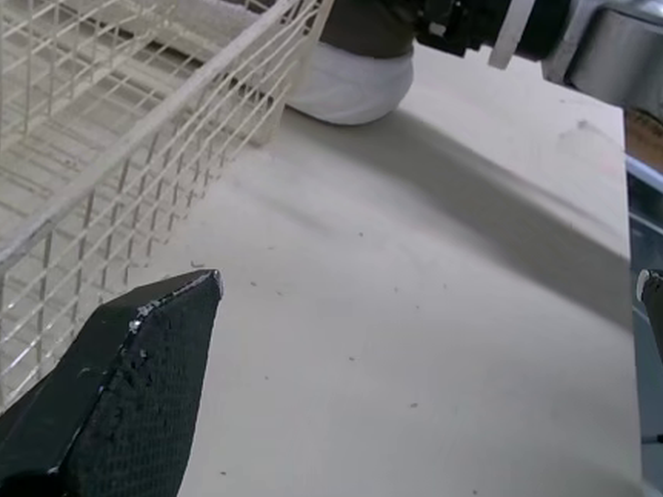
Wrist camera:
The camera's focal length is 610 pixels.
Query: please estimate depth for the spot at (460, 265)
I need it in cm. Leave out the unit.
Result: 27.2
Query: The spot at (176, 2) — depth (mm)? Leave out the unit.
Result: 255
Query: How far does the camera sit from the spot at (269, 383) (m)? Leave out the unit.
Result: 0.199
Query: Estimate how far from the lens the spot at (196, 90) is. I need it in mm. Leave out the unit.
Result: 146
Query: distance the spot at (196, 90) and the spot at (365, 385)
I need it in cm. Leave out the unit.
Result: 11.7
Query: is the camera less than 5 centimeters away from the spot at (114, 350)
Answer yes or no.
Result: No.
